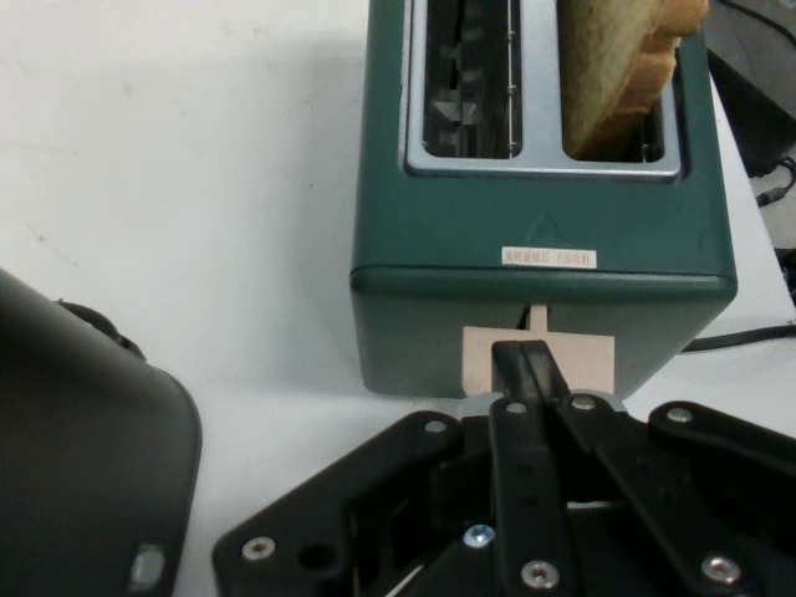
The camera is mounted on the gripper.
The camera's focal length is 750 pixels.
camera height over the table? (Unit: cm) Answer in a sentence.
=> It's 37.6 cm up.
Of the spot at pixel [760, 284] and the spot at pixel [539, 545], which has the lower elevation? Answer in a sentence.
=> The spot at pixel [760, 284] is lower.
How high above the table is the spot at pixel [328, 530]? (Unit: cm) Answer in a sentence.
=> It's 25.8 cm up.
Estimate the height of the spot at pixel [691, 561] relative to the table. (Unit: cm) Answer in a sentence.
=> It's 27.4 cm up.
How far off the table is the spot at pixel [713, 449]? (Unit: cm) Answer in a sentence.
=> It's 23.8 cm up.
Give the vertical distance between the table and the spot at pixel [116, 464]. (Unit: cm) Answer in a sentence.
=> Its height is 9.2 cm.
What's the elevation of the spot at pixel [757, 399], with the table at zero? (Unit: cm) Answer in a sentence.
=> Its height is 0.0 cm.
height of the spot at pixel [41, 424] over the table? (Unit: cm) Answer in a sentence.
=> Its height is 14.8 cm.
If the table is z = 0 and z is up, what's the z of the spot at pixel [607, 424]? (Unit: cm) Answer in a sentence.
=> Its height is 23.4 cm.
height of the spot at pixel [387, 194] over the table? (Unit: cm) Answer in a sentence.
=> Its height is 16.1 cm.
